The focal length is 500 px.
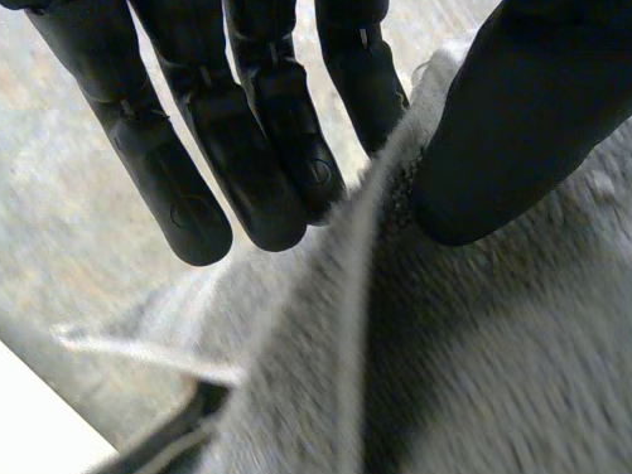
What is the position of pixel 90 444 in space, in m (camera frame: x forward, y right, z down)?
(0.486, -0.223, 0.205)

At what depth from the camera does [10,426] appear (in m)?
0.44

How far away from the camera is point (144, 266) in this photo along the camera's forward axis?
507 millimetres

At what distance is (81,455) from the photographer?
0.47 metres

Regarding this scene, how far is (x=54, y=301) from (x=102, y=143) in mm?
166

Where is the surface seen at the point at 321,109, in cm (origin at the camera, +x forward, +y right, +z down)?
(51.1, 0.6, -13.0)

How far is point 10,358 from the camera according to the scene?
48.0 cm

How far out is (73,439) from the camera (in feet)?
1.56

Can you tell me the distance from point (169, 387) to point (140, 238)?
161 millimetres

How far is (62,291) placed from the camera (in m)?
0.50

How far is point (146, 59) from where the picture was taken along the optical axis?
482mm

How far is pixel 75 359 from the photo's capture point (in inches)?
20.06

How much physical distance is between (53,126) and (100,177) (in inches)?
2.43

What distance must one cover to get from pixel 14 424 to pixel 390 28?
522 mm

